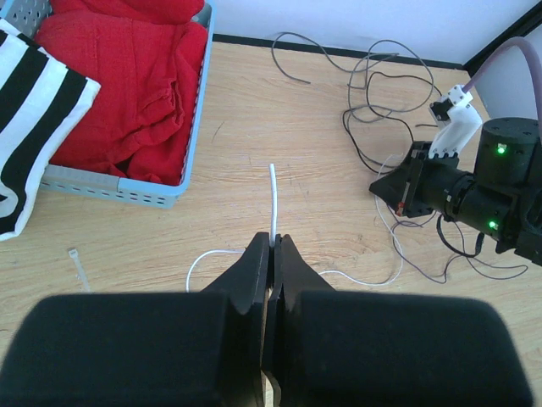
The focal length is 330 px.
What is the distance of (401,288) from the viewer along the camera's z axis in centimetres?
48.5

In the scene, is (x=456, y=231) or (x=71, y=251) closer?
(x=71, y=251)

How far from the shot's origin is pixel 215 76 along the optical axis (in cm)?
50.7

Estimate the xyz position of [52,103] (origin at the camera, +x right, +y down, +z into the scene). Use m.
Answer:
(-0.215, -0.098, 0.326)

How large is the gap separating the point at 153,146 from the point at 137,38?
5.77 inches

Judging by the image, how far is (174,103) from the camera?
37.9cm

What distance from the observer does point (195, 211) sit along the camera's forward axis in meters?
0.42

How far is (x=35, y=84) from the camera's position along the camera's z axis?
322mm

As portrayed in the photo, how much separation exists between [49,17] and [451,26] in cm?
72.7

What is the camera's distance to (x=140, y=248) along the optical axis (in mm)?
378

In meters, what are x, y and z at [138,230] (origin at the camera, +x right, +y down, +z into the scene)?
(-0.153, 0.032, 0.385)

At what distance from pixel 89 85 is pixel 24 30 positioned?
0.12 m

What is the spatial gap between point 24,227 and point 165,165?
15.9 centimetres

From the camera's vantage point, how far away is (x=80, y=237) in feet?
1.18

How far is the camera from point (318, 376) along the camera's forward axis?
0.03 metres

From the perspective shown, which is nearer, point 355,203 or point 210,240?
point 210,240

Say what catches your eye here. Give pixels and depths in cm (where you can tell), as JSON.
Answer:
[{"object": "short white strip", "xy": [79, 267], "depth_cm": 34.8}, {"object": "black-and-white striped cloth", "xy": [35, 127], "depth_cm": 30.7}, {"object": "zip tie", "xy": [273, 199]}]

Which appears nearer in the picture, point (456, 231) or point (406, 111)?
point (456, 231)
